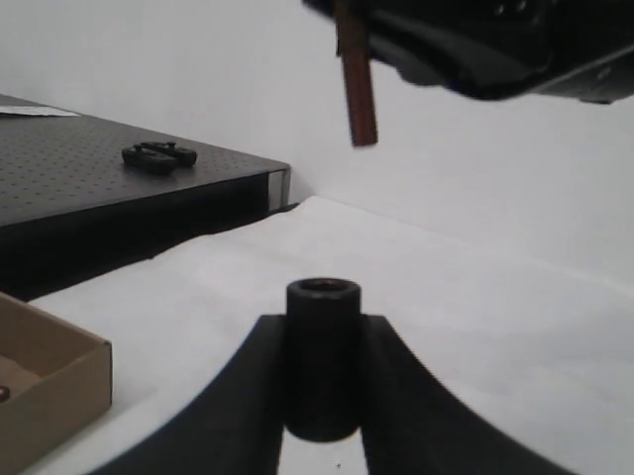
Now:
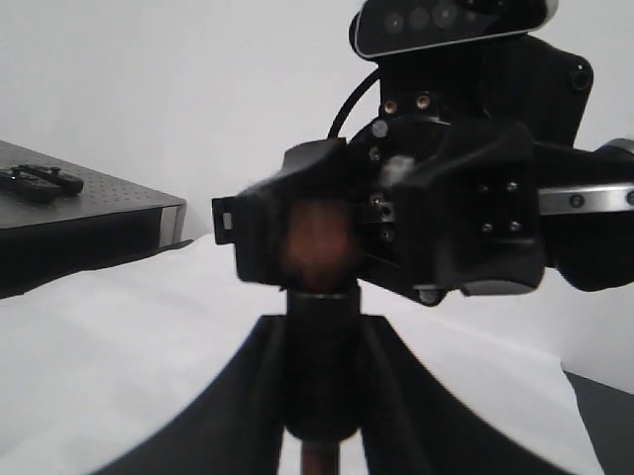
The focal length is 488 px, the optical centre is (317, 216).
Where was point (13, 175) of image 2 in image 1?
[136, 152]
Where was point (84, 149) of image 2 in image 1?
[195, 125]
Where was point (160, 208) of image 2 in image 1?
[267, 173]
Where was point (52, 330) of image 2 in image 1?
[179, 287]
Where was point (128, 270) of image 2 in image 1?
[241, 233]
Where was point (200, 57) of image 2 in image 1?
[293, 19]
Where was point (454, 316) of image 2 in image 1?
[583, 267]
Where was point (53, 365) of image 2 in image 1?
[182, 318]
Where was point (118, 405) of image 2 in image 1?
hidden
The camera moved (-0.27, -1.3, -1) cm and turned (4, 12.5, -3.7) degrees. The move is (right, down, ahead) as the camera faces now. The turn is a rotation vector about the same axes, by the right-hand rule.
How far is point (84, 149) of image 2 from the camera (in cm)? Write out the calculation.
In image 1: (195, 125)
Lens distortion: small
Without the rotation = (195, 125) rotated by (-4, -12.5, 3.7) degrees = (81, 142)
Disparity in y = 142 − 149 = -7 px, too small to triangulate
Depth by eye ≈ 91.1 cm
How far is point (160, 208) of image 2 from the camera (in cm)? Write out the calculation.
In image 1: (267, 173)
Lens distortion: small
Without the rotation = (267, 173) rotated by (-4, -12.5, 3.7) degrees = (158, 199)
Disparity in y = 199 − 208 = -9 px, too small to triangulate
Depth by eye ≈ 79.8 cm
